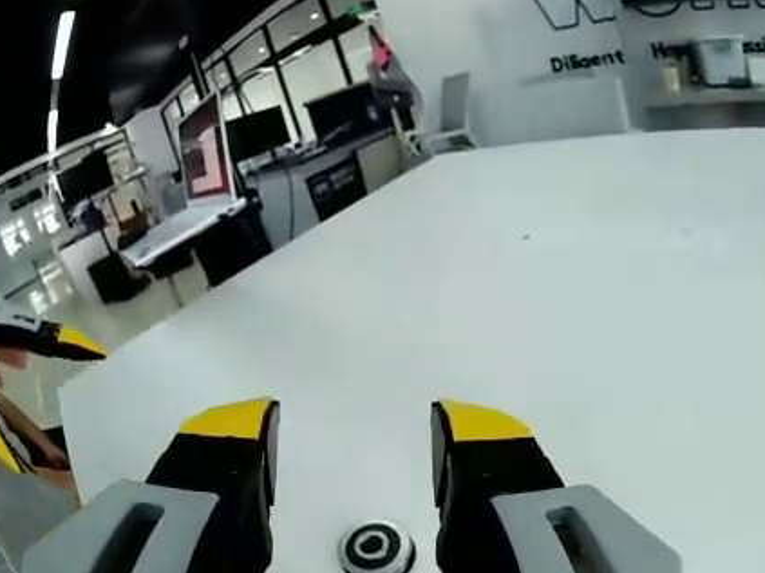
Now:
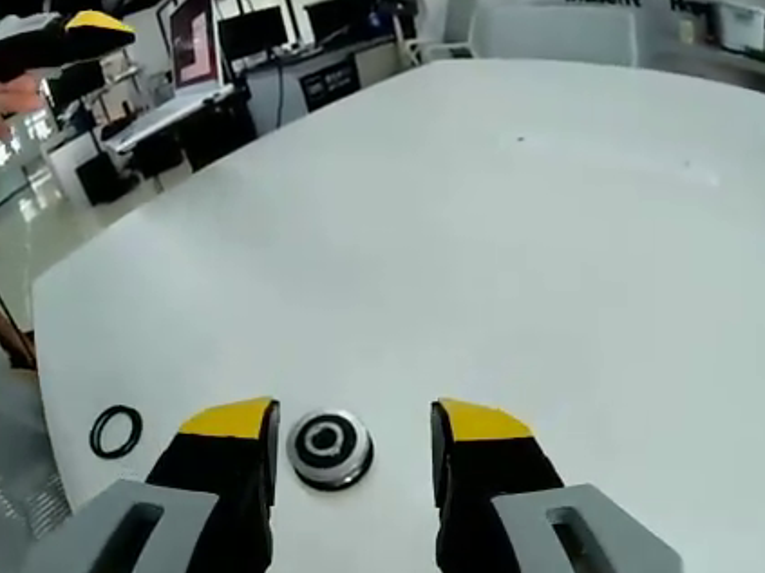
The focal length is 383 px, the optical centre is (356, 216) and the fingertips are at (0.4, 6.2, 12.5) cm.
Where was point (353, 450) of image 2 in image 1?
[398, 553]
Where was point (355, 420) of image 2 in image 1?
[398, 527]
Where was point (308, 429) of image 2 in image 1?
[356, 536]
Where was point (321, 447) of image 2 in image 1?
[368, 551]
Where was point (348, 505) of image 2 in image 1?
out of view
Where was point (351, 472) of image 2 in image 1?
[395, 571]
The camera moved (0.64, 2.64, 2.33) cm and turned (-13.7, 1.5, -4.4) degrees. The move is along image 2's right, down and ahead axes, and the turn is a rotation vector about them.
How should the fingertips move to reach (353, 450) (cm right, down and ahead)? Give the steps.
Match in image 1: (398, 553)
Lens distortion: too large to triangulate
Depth by eye ≈ 15.6 cm
Right of the camera ≈ -0.1 cm
Down from the camera ≈ 11.0 cm
Offset = (right, down, depth) - fingertips = (-0.1, 11.0, 15.6) - (0.4, 6.2, 12.5) = (-0.5, 4.8, 3.1) cm
If I closed now, would that point be between the fingertips? no
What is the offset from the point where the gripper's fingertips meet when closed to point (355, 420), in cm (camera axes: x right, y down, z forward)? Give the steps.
Match in image 1: (398, 527)
Lens distortion: too large to triangulate
Depth by eye ≈ 17.1 cm
Right of the camera ≈ 0.0 cm
Down from the camera ≈ 10.1 cm
Offset = (right, down, depth) - fingertips = (0.0, 10.1, 17.1) - (0.4, 6.2, 12.5) = (-0.4, 3.9, 4.6) cm
If I closed now, would that point be between the fingertips? no
